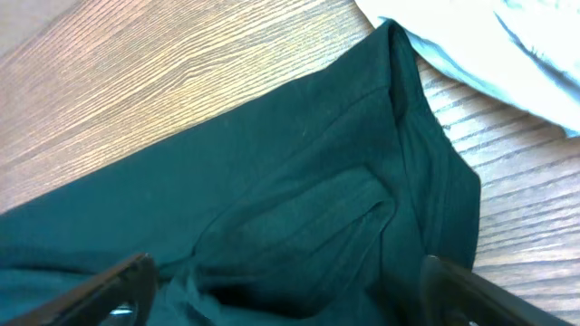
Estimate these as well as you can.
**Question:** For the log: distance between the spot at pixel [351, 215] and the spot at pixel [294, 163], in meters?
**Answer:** 0.054 m

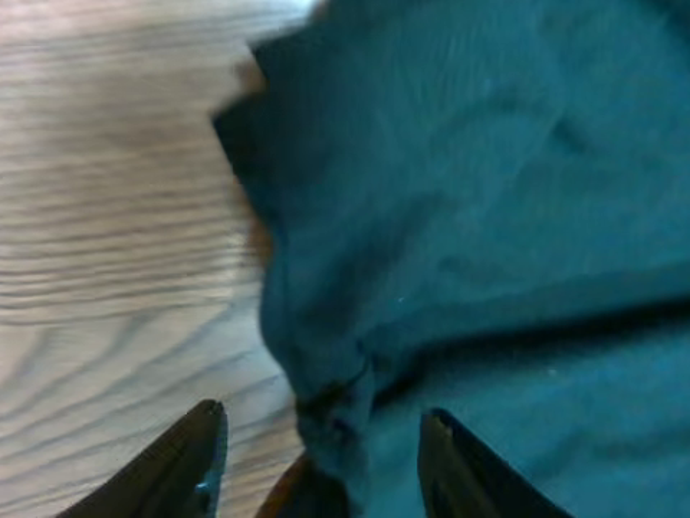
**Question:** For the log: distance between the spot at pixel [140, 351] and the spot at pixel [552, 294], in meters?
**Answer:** 0.151 m

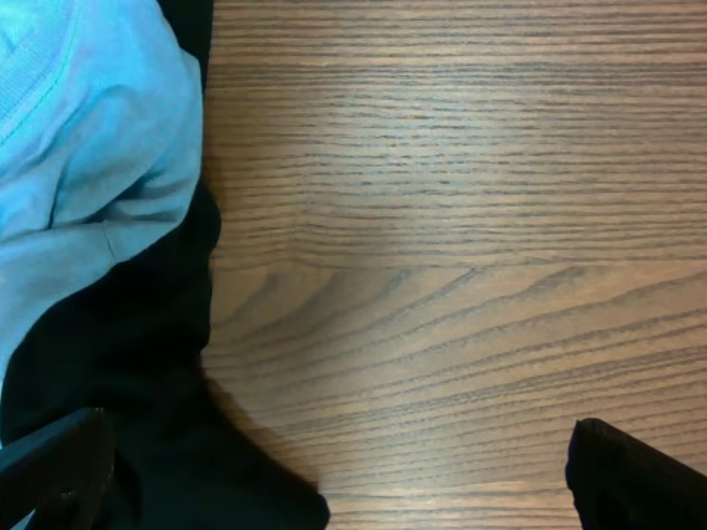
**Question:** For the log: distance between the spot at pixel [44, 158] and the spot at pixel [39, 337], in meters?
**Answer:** 0.068 m

